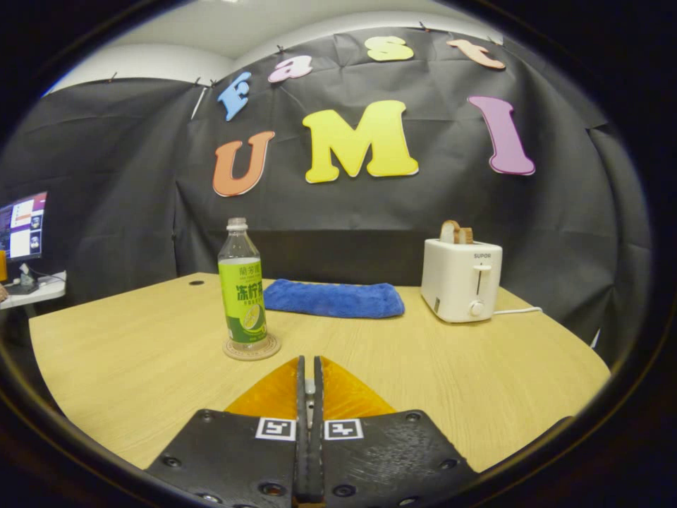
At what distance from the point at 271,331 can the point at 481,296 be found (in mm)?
384

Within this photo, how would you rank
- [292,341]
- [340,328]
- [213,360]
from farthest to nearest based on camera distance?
[340,328] > [292,341] > [213,360]

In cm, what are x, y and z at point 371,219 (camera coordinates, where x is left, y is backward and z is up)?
(-9.7, -62.9, 11.0)

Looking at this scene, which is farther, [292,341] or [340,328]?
[340,328]

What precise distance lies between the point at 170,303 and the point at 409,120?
2.977 feet

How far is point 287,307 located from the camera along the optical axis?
0.454 metres

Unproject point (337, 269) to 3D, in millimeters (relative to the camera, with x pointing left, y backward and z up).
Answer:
(3, -679, -55)

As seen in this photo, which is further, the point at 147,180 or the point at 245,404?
the point at 147,180

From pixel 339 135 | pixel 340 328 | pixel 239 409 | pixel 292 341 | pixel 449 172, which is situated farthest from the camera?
pixel 339 135

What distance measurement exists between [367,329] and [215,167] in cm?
97.9

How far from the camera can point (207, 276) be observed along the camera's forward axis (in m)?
0.776

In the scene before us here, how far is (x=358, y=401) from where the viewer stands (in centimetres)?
8.6

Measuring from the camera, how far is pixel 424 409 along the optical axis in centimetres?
16.1

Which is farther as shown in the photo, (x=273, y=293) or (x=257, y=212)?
(x=257, y=212)

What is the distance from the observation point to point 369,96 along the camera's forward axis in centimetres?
60.1

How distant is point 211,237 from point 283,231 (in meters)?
0.382

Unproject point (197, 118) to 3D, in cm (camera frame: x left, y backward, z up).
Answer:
(79.2, -89.3, 92.6)

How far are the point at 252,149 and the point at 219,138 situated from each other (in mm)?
279

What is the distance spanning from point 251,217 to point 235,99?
81.4 cm

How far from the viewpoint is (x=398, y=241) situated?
608 mm

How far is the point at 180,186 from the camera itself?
2.922 feet

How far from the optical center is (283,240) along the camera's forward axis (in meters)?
0.724

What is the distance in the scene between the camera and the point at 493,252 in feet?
1.098
